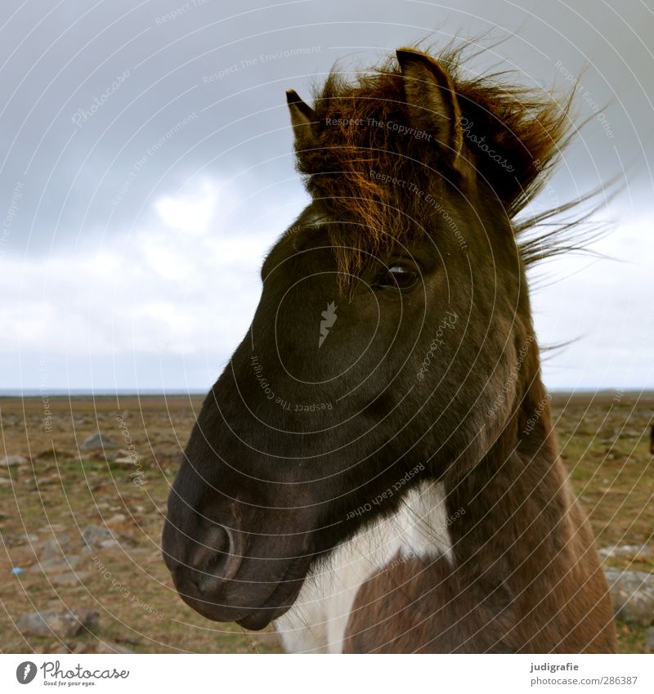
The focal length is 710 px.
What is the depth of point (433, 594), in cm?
188.2
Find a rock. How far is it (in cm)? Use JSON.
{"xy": [57, 623], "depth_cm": 284.4}
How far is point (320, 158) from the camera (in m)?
1.716
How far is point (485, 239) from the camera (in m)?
1.768
